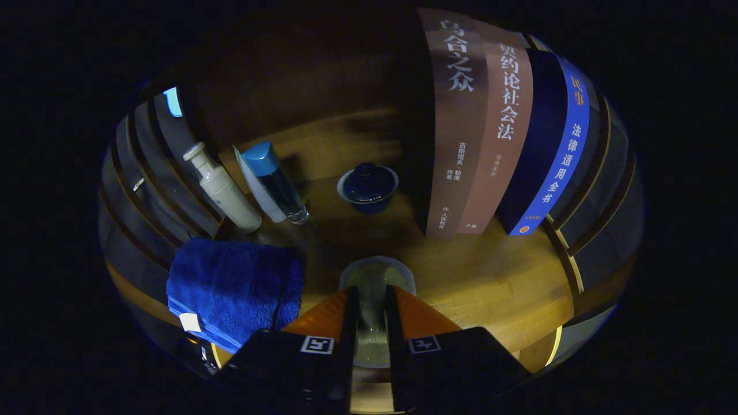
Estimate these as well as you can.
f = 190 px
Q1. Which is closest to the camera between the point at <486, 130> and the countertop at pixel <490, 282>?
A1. the point at <486, 130>

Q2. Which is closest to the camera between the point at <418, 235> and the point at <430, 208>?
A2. the point at <430, 208>

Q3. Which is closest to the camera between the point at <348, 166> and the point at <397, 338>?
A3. the point at <397, 338>

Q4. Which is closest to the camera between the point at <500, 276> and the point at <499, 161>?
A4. the point at <499, 161>

